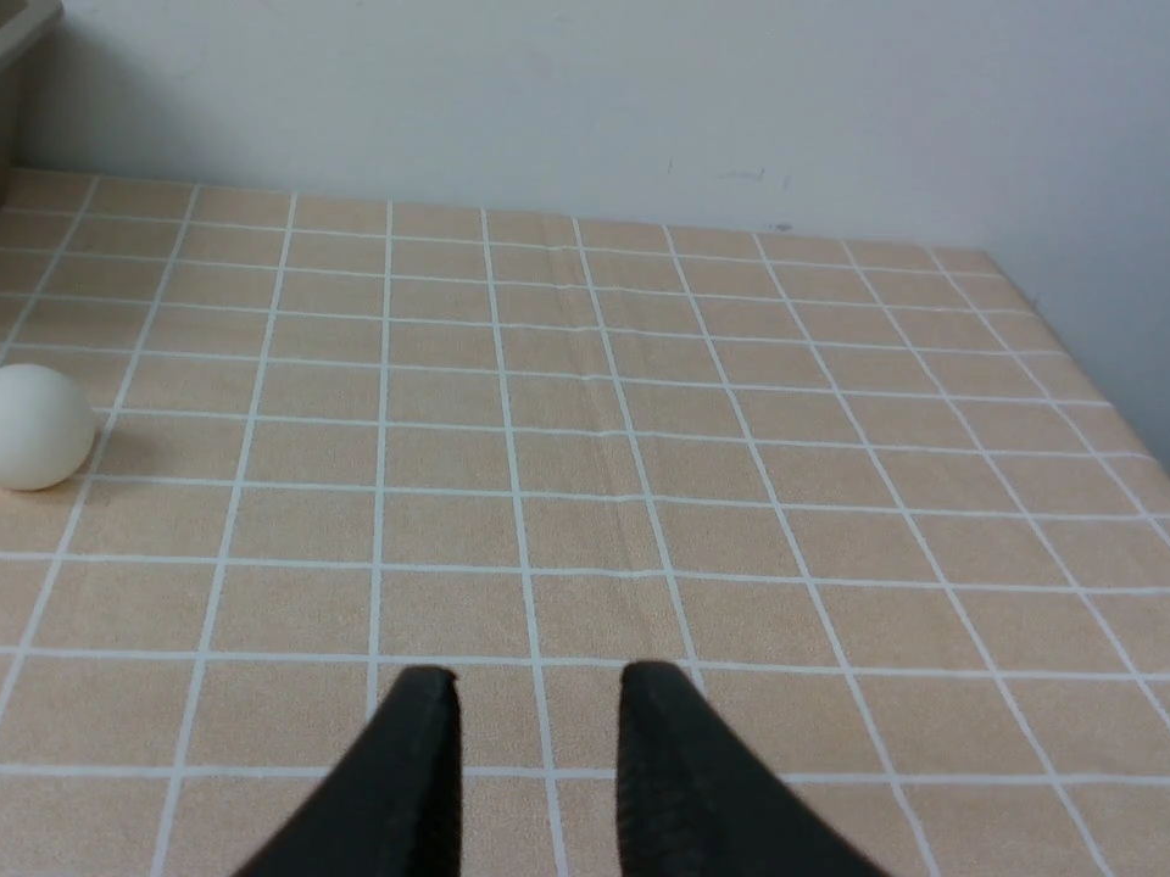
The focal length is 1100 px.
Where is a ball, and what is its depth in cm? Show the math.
Position in the image: (24, 418)
Opposite edges: (6, 488), (46, 367)
Apparent size = √((46 − 6)² + (488 − 367)²) = 127 px
True size ≈ 4.0 cm
Depth = focal length × true size / apparent size = 1100 × 4.0 / 127 = 34.6 cm
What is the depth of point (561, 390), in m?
0.443
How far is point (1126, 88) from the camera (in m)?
0.550
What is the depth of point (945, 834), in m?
0.291
